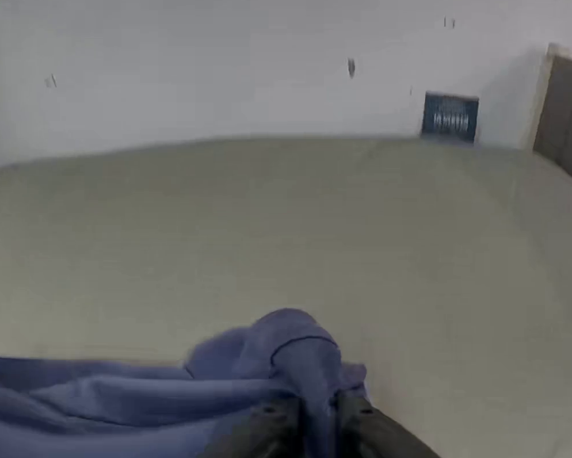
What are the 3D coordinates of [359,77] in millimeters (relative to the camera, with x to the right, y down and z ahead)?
(198, -433, 851)

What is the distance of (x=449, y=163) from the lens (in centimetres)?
77.0

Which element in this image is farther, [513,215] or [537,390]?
[513,215]

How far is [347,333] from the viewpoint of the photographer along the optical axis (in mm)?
364

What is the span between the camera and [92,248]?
1.793 ft

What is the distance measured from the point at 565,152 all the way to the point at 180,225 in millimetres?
957

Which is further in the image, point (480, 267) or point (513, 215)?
point (513, 215)

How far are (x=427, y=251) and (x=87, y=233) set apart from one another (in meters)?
0.639

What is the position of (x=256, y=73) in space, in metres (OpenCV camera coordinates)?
(-0.092, -0.442, 0.872)

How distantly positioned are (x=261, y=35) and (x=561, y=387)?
0.987 meters

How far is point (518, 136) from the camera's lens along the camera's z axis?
0.867 m

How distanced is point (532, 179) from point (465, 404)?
0.676 m

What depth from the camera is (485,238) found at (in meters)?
0.491

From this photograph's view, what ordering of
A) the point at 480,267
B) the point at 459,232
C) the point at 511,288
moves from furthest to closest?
the point at 459,232, the point at 480,267, the point at 511,288

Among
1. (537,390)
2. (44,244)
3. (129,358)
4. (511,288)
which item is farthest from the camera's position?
(44,244)

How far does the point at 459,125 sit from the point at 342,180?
49.5 centimetres

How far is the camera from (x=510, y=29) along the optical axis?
69.2 centimetres

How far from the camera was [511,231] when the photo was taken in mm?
500

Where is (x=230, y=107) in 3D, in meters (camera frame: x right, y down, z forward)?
(-0.170, -0.361, 0.933)

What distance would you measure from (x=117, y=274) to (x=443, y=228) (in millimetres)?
551

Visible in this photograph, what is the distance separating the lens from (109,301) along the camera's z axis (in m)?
0.429

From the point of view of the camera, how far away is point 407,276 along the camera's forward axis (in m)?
0.435

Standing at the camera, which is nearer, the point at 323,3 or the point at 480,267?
the point at 480,267
